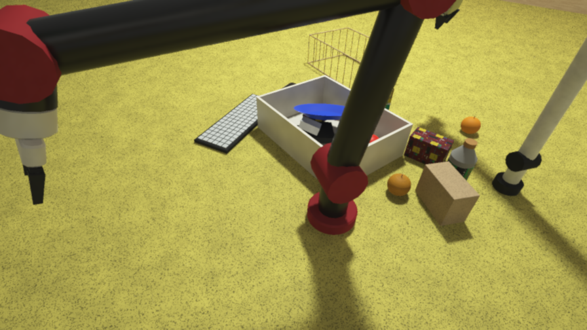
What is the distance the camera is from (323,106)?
3.596ft

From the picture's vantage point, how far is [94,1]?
2281 mm

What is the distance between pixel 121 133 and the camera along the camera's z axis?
3.484 feet

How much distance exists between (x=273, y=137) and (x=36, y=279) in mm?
694

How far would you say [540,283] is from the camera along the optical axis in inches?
26.91

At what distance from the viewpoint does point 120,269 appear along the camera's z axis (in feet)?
2.237

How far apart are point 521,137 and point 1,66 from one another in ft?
4.494

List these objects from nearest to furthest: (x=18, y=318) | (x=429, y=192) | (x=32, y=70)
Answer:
(x=32, y=70)
(x=18, y=318)
(x=429, y=192)

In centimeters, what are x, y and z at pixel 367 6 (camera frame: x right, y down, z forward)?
(11.0, -23.4, 46.4)

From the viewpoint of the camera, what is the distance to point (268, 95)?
1053mm

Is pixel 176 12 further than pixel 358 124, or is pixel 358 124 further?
pixel 358 124

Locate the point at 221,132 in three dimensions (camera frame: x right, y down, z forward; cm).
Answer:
(-24.3, -10.9, 105.2)

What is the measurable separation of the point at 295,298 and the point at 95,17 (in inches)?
22.91

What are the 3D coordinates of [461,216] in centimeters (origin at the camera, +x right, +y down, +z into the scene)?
(42.2, 12.9, 78.8)

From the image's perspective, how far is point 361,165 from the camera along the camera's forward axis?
879 millimetres

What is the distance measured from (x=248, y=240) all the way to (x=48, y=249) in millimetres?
454

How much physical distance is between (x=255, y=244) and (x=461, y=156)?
1.883 feet

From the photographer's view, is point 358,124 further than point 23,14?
Yes

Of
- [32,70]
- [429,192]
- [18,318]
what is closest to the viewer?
[32,70]

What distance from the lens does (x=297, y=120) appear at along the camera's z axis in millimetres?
1148

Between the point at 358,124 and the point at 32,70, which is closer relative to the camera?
the point at 32,70

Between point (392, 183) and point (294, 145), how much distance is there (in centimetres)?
30.5

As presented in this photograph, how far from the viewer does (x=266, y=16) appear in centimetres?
43.3
